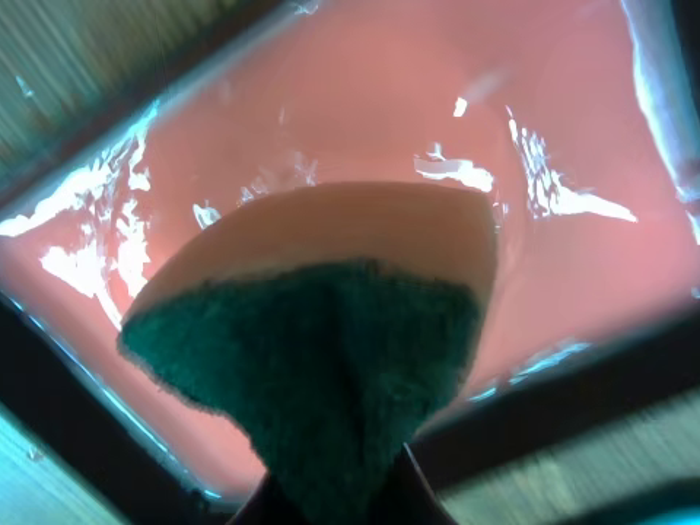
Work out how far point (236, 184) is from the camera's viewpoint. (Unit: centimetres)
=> approx. 17.4 centimeters
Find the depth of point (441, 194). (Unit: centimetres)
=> approx. 17.5 centimeters
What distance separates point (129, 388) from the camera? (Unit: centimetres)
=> approx. 21.3 centimeters
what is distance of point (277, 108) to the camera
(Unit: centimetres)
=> approx. 16.3 centimeters
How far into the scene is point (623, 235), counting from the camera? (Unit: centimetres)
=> approx. 17.9 centimeters
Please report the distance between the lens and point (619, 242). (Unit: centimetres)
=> approx. 18.0 centimeters
